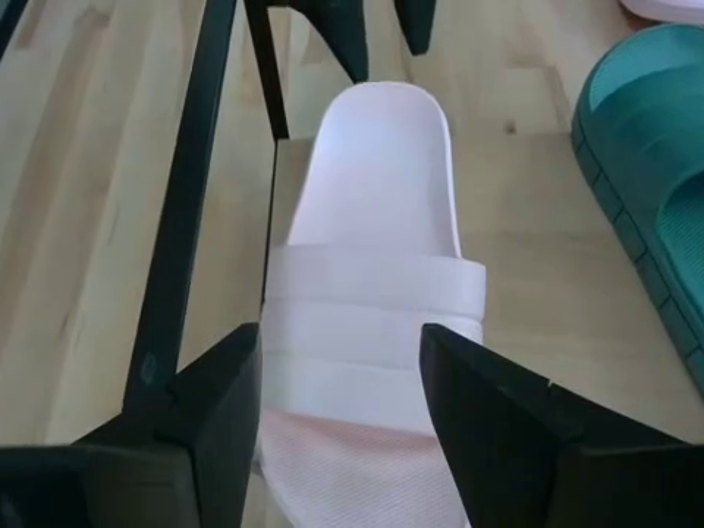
The end effector points straight at the teal slide after shifting 15.9 centimetres to the right and 3.8 centimetres up.
The forward offset of the teal slide from the gripper's fingertips along the approach axis is 13.1 centimetres.
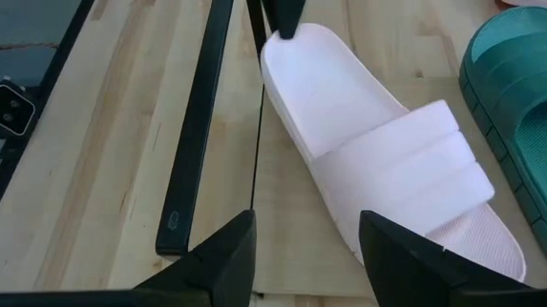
The end effector points straight at the teal slide after shifting 15.4 centimetres to the right and 4.0 centimetres up.
The forward offset of the teal slide from the gripper's fingertips along the approach axis is 12.5 centimetres.
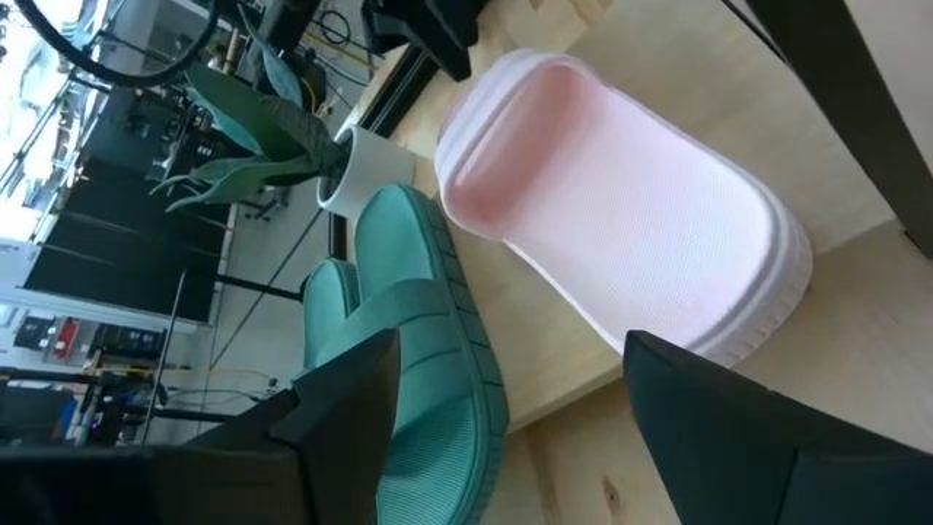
The forward offset of the teal slide at (403, 292) from the gripper's fingertips along the approach axis is 16.1 centimetres.
